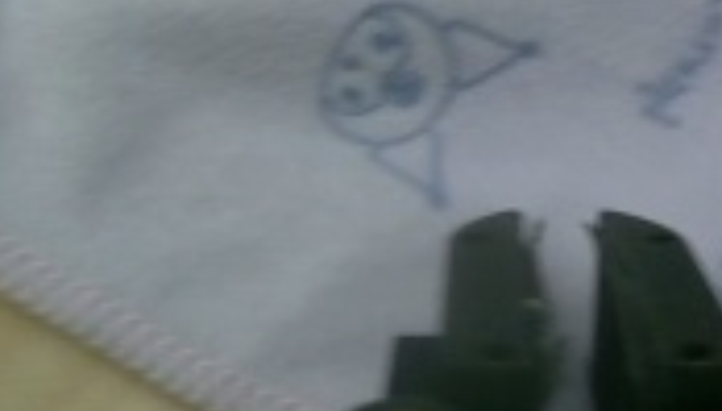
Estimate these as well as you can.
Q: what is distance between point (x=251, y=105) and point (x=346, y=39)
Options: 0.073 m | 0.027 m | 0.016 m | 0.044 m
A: 0.016 m
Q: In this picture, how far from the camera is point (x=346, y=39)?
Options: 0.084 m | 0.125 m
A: 0.125 m
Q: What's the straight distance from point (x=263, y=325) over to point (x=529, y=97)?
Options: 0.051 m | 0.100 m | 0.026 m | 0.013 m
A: 0.051 m
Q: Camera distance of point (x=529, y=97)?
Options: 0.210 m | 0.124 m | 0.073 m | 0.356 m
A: 0.124 m
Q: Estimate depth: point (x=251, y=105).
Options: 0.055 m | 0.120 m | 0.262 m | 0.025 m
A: 0.120 m
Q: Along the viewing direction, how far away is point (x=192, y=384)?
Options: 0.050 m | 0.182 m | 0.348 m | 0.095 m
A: 0.095 m
